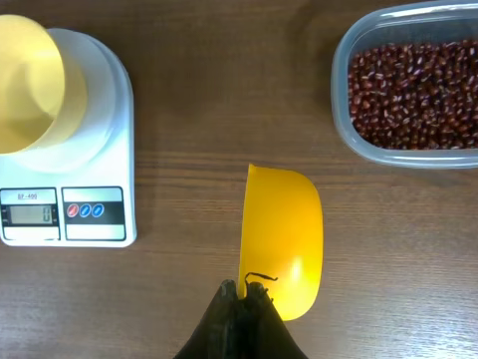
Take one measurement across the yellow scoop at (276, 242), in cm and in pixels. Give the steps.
True size ≈ 2.9 cm
Endpoints: (242, 240), (321, 246)
Size in the image = √((321 − 242)² + (246 − 240)²) = 79 px
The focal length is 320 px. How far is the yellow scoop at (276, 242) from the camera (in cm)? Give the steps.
Depth = focal length × true size ÷ size in the image = 320 × 2.9 ÷ 79 = 11.7 cm
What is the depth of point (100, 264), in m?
0.34
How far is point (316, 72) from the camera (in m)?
0.32
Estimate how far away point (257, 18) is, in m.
0.33
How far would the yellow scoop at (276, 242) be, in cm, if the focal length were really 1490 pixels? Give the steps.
Depth = focal length × true size ÷ size in the image = 1490 × 2.9 ÷ 79 = 54.7 cm
